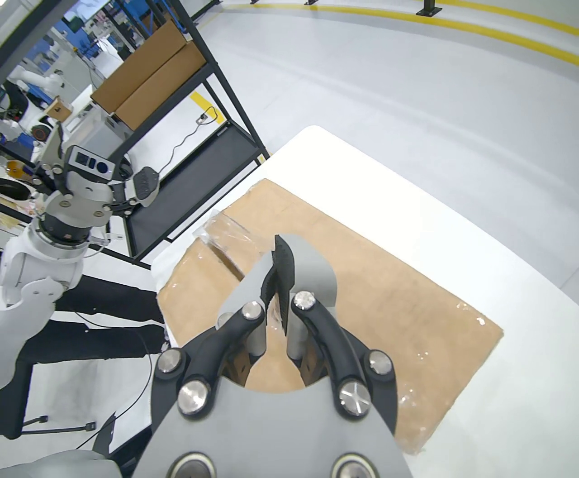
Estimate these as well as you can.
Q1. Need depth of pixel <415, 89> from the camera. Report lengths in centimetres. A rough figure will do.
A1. 124 cm

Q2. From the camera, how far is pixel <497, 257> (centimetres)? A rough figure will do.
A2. 31 cm

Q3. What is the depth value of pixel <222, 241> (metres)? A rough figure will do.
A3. 0.29 m

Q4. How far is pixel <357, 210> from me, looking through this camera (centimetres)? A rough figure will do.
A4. 43 cm

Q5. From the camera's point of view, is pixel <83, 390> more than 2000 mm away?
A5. Nope

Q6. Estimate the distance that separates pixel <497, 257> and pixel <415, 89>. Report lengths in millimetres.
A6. 1398 mm

